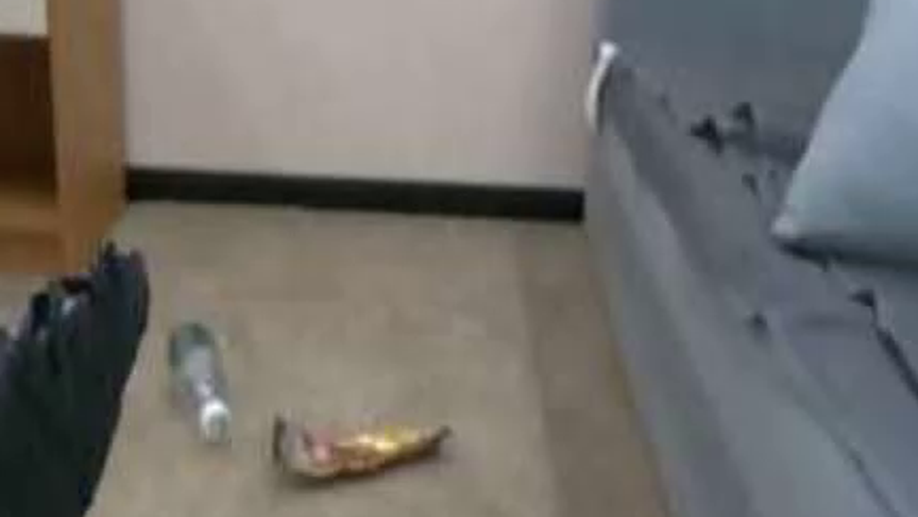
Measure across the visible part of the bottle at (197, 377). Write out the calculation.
Real span ≈ 13.8 cm
Opposite edges: (188, 325), (210, 444)
Apparent span = √((210 - 188)² + (444 - 325)²) = 121 px
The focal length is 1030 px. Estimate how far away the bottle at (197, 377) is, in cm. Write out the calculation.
Distance = focal length · real span / apparent span = 1030 · 13.8 / 121 = 117.5 cm
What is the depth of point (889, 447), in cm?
58.7
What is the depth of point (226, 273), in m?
1.612
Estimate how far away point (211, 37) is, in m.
1.804
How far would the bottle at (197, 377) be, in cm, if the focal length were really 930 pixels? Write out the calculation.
Distance = focal length · real span / apparent span = 930 · 13.8 / 121 = 106.1 cm
